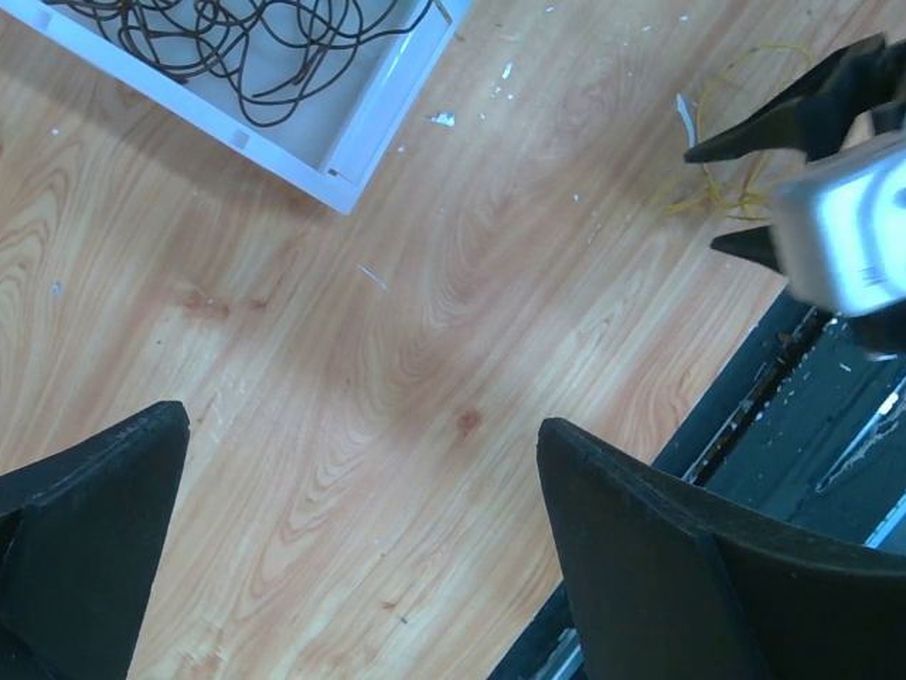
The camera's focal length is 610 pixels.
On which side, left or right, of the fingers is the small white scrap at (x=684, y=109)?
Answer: right
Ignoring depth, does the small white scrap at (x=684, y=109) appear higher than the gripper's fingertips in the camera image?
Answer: yes
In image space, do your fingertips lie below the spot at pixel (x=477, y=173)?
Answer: yes
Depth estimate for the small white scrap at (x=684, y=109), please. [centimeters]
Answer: 33.9 centimeters
